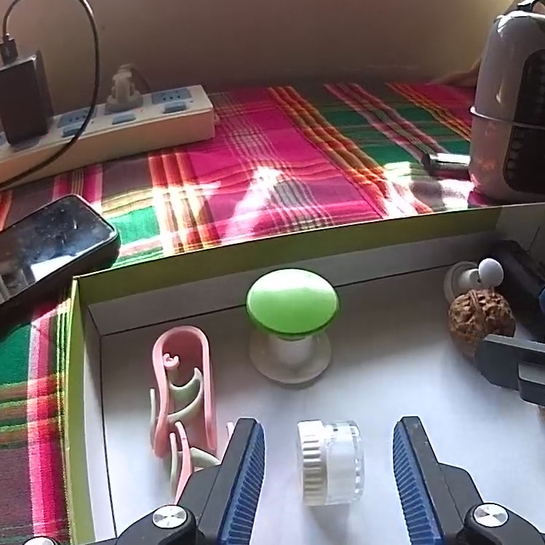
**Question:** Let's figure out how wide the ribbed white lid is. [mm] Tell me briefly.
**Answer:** Looks like 18 millimetres.

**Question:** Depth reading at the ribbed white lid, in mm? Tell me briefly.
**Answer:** Roughly 125 millimetres.

